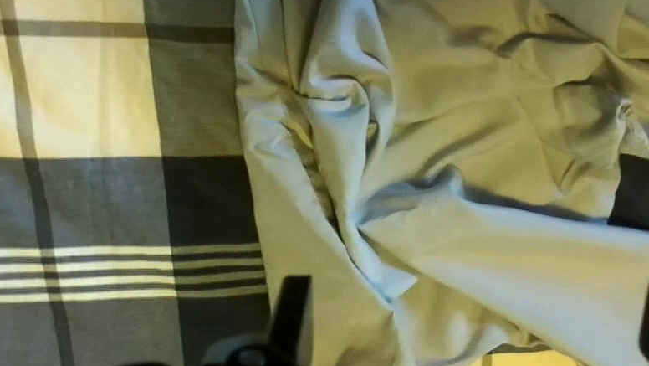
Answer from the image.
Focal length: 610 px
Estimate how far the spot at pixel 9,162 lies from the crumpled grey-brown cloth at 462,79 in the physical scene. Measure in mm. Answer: Approx. 294 millimeters.
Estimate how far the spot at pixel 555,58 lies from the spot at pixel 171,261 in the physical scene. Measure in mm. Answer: Approx. 288 millimeters.
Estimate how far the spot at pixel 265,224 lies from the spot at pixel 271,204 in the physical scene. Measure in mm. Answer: Approx. 19 millimeters.
